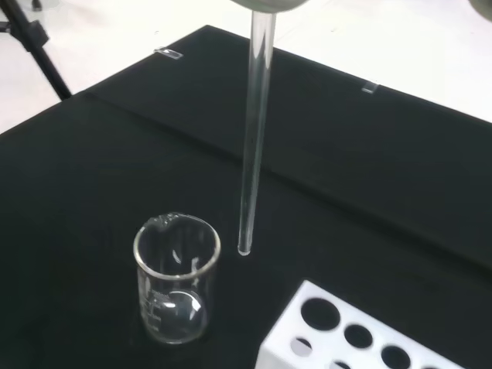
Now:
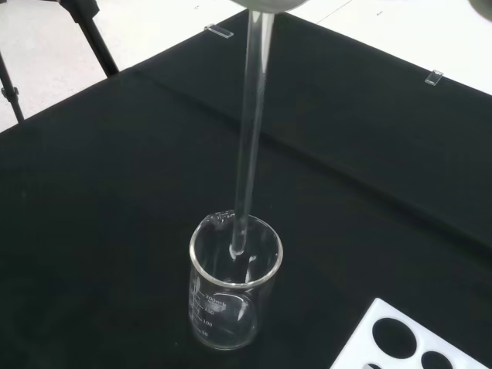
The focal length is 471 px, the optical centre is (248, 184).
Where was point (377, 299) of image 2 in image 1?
[305, 281]
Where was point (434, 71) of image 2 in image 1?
[370, 80]
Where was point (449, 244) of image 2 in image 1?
[383, 234]
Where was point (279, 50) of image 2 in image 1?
[226, 68]
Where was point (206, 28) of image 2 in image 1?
[155, 50]
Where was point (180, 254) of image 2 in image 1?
[133, 260]
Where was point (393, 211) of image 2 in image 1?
[332, 208]
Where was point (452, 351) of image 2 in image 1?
[370, 321]
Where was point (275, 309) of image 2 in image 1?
[223, 304]
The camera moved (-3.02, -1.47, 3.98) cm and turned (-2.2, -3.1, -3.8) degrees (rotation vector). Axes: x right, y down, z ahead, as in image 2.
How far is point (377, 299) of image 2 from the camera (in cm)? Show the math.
In image 1: (305, 281)
Lens distortion: small
With the camera's turn undone = (305, 281) rotated by (2.2, 3.1, 3.8) degrees = (325, 267)
Parallax in x = 325 − 377 = -52 px
Pixels from centre = 325 − 248 = 77 px
Depth = (focal length × move right − pixels from centre × move ahead) / parallax = (471 × (-3.02) − 77 × 3.98) / (-52) = (-1422.42 − 306.46) / (-52) = -1728.88 / (-52) = 33.2 cm
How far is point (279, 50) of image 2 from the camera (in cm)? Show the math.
In image 1: (226, 68)
Lens distortion: small
With the camera's turn undone = (226, 68) rotated by (2.2, 3.1, 3.8) degrees = (260, 48)
Parallax in x = 260 − 279 = -19 px
Pixels from centre = 260 − 248 = 12 px
Depth = (focal length × move right − pixels from centre × move ahead) / parallax = (471 × (-3.02) − 12 × 3.98) / (-19) = (-1422.42 − 47.76) / (-19) = -1470.18 / (-19) = 77.4 cm
